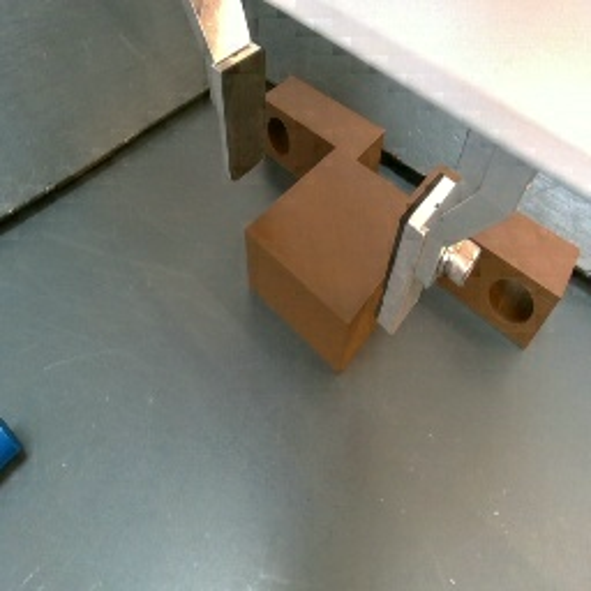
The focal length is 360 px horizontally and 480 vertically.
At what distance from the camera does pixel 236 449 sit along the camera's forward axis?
0.486ft

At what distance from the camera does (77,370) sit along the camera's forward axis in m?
0.164

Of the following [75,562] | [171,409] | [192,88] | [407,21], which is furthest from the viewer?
[192,88]

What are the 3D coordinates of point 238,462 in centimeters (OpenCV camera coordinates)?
(-2.0, 5.0, 14.5)

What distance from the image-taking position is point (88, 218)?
0.700ft

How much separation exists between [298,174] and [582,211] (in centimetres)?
15.8

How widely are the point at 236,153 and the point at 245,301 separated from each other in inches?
2.15

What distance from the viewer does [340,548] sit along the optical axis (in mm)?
131

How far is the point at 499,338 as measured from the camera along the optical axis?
17.8 cm

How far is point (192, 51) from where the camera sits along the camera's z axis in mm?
267

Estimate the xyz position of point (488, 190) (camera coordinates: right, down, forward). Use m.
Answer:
(0.053, -0.021, 0.095)

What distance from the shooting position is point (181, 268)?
19.6 centimetres

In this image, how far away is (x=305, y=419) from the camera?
155mm

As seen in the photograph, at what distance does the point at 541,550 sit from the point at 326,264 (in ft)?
0.374

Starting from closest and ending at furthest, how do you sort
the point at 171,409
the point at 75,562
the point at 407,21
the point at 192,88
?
the point at 407,21, the point at 75,562, the point at 171,409, the point at 192,88

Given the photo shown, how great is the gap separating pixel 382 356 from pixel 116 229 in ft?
0.517

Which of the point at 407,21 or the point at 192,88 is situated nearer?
the point at 407,21

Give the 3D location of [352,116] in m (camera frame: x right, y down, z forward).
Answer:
(0.038, -0.082, 0.217)

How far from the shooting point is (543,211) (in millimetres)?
199

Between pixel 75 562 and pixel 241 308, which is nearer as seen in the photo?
pixel 75 562

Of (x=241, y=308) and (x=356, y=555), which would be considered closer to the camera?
(x=356, y=555)

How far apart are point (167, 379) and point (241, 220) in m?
0.085
